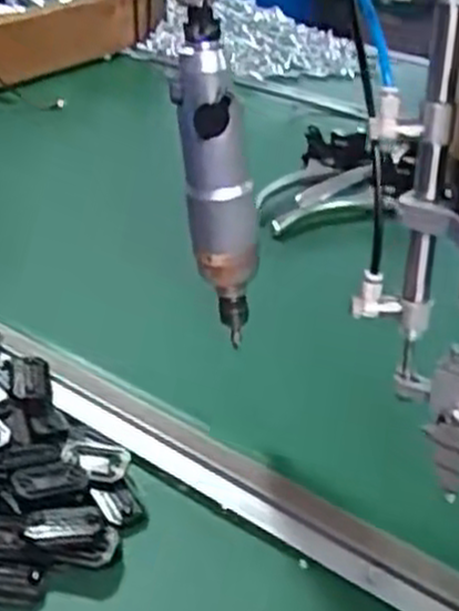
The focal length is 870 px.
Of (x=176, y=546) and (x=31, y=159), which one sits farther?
(x=31, y=159)

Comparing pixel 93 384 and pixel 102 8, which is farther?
pixel 102 8

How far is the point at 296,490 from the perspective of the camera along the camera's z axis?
0.52 metres

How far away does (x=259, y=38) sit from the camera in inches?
49.95

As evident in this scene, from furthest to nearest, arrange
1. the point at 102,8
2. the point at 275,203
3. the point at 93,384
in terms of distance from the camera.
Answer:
1. the point at 102,8
2. the point at 275,203
3. the point at 93,384

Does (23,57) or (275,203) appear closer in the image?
(275,203)

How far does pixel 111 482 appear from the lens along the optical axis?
52.3 centimetres

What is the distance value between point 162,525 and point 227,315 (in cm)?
13.2

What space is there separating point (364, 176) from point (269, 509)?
455 mm

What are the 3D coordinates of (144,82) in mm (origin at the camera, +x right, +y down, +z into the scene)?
(-119, -312, 1193)

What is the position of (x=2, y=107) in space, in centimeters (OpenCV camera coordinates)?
(-29.4, -25.7, 110.4)

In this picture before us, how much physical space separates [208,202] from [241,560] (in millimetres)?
200

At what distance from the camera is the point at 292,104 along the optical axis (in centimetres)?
111.4

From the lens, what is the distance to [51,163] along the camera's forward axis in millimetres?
1084

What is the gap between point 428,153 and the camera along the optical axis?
36.9cm

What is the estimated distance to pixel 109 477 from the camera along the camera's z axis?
0.53m

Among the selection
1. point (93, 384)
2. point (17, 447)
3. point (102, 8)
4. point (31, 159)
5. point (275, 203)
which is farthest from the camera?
point (102, 8)

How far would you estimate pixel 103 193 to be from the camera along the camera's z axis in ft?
3.52

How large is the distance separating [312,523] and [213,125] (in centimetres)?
23.1

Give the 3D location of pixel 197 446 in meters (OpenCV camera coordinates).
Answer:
(-0.020, 0.088, 0.550)

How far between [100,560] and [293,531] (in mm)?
109

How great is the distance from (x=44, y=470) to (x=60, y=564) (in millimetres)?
68

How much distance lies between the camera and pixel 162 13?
4.182ft
